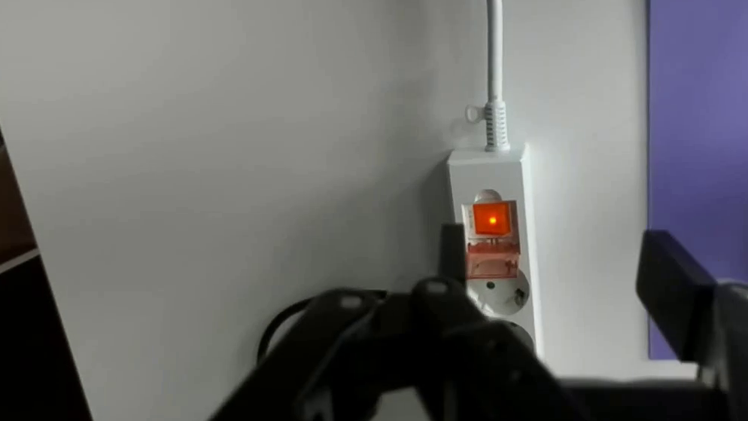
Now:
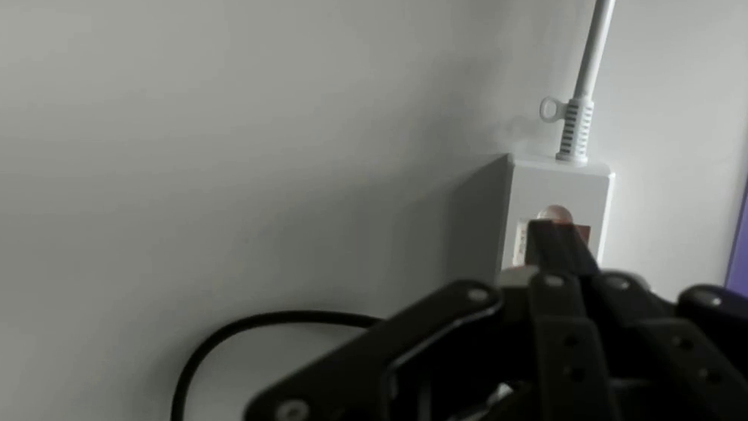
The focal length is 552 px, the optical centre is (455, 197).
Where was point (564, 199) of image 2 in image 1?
[491, 184]
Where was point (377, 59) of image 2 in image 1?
[338, 96]
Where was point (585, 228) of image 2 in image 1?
[513, 202]
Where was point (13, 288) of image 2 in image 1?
[124, 311]
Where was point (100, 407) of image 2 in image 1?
[205, 385]
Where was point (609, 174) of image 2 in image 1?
[521, 158]
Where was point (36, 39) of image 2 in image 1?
[93, 130]
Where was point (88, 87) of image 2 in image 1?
[138, 158]
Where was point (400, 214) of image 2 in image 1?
[384, 209]
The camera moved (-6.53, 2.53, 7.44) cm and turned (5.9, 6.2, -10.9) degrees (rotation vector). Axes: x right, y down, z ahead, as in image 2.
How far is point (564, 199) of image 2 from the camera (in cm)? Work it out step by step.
Same point in image 1: (491, 184)
Lens distortion: small
With the camera's turn undone = (491, 184) rotated by (-5.9, -6.2, 10.9) degrees = (428, 242)
Disparity in x = 428 - 564 = -136 px
Pixels from centre = 428 - 455 = -27 px
Depth = (focal length * move right - pixels from centre * move ahead) / disparity = (552 * (-6.53) - (-27) * 7.44) / (-136) = (-3604.56 - (-200.88)) / (-136) = -3403.68 / (-136) = 25.0 cm
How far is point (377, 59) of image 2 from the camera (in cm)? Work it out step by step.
Same point in image 1: (338, 96)
Lens distortion: small
With the camera's turn undone = (338, 96) rotated by (-5.9, -6.2, 10.9) degrees = (293, 125)
Disparity in x = 293 - 377 = -84 px
Pixels from centre = 293 - 455 = -162 px
Depth = (focal length * move right - pixels from centre * move ahead) / disparity = (552 * (-6.53) - (-162) * 7.44) / (-84) = (-3604.56 - (-1205.28)) / (-84) = -2399.28 / (-84) = 28.6 cm
